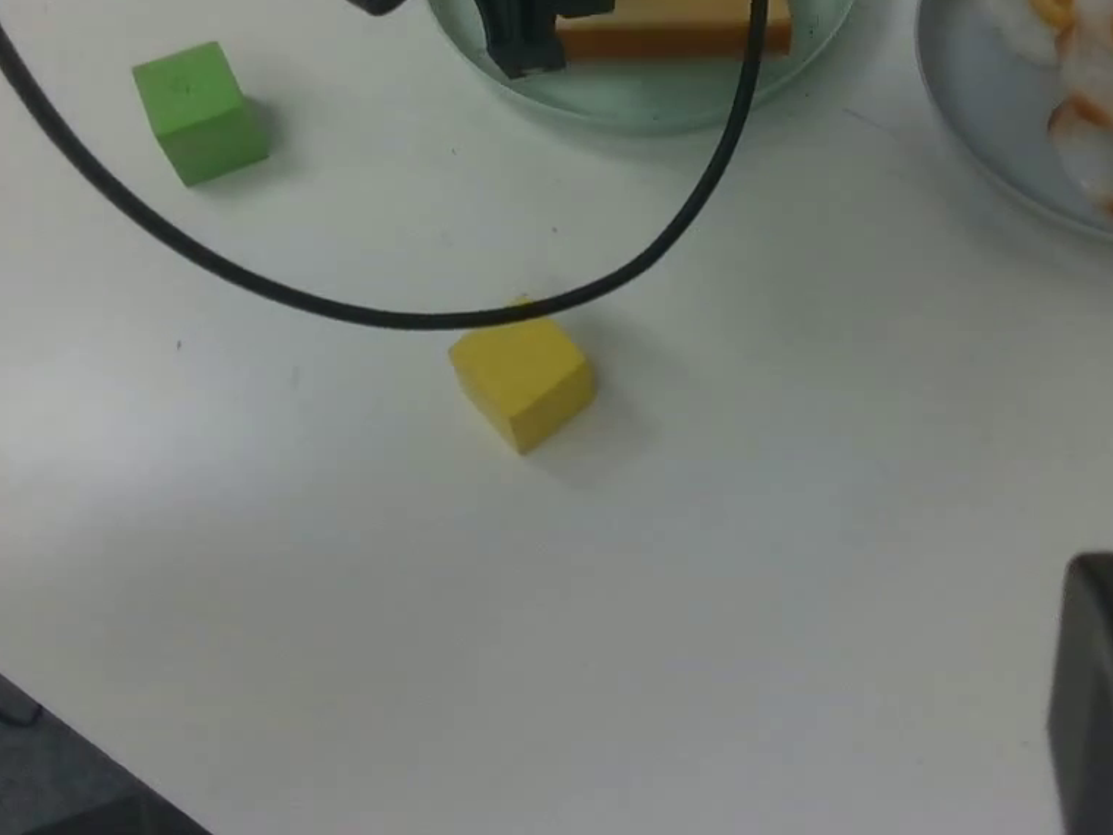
**Please work out how wide the green cube @ <204, 126> is.**
36 mm

**Edge to edge, how wide is the yellow cube @ <523, 368>?**
40 mm

